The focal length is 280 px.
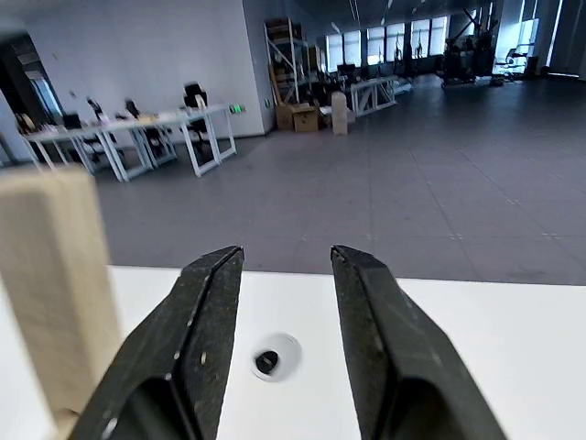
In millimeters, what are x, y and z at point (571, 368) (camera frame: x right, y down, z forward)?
(264, 122, 255)

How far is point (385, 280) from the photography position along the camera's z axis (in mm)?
68

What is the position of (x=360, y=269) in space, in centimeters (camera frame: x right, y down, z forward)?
(1.8, 0.8, 7.2)

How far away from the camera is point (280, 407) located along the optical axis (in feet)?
0.84

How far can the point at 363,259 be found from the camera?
0.254 ft

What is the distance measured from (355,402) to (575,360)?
0.33 meters

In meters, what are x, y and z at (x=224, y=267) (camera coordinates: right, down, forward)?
(-0.018, 0.008, 0.079)

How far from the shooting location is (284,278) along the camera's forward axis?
41.5 cm

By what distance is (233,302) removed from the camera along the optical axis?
0.277 ft

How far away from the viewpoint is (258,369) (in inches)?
11.53

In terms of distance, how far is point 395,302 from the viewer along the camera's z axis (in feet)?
0.20

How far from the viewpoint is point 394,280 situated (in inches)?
2.68

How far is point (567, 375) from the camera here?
0.822ft
